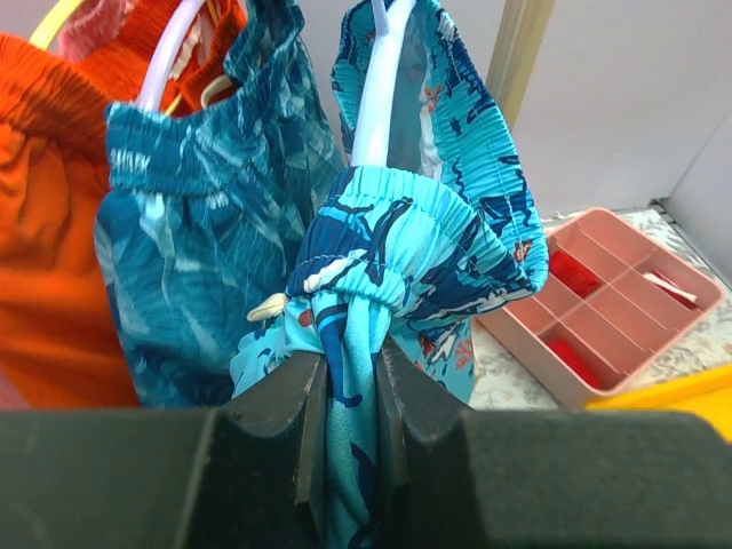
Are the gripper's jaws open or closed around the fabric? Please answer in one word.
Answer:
Closed
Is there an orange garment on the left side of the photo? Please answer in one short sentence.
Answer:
Yes, an orange garment is visible on the left side.
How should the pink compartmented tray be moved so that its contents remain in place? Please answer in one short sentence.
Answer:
It should be kept level while it is lifted and moved.
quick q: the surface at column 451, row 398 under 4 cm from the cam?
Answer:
no
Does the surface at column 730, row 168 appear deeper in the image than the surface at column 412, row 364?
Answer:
yes
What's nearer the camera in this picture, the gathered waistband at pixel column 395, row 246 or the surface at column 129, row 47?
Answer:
Should be the gathered waistband at pixel column 395, row 246.
